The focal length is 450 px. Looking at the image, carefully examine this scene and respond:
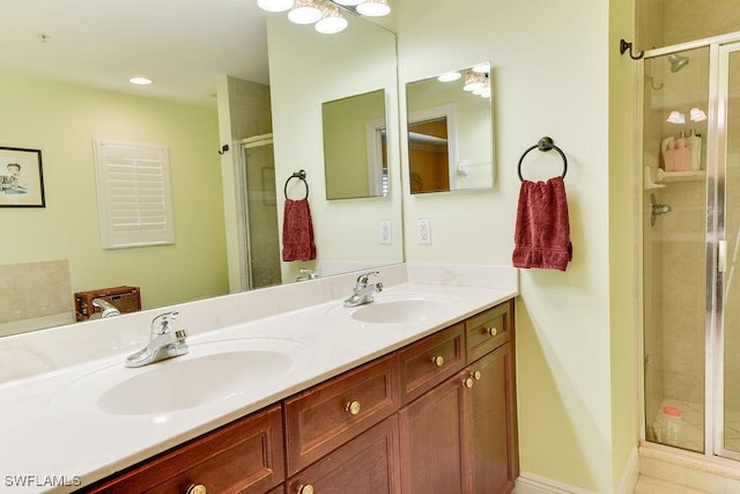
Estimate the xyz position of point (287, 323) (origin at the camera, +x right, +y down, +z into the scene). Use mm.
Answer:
(-272, 251, 1466)

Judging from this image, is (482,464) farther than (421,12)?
No

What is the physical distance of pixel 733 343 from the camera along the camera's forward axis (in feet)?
6.98

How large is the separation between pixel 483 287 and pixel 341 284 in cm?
61

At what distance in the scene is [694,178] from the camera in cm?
220

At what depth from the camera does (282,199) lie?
1.72 meters

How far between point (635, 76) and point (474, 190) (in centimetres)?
91

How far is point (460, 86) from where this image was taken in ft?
6.27

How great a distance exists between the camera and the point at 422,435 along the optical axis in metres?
1.28

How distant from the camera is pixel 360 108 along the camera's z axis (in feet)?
6.82

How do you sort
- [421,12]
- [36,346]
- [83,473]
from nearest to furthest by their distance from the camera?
[83,473]
[36,346]
[421,12]

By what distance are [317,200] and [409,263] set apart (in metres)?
0.57

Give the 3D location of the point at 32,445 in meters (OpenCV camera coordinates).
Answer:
(-0.52, 0.31, 0.69)

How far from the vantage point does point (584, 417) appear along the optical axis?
172 centimetres

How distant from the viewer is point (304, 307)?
1696 millimetres

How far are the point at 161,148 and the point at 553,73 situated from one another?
141 cm

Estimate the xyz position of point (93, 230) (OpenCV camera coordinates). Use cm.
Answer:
(-74, -4, 118)

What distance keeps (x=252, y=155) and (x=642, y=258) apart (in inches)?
72.7

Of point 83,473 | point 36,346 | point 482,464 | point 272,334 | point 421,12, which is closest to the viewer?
point 83,473

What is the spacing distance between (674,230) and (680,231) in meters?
0.03

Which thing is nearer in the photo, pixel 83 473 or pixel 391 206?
pixel 83 473

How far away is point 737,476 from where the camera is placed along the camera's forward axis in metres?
1.92
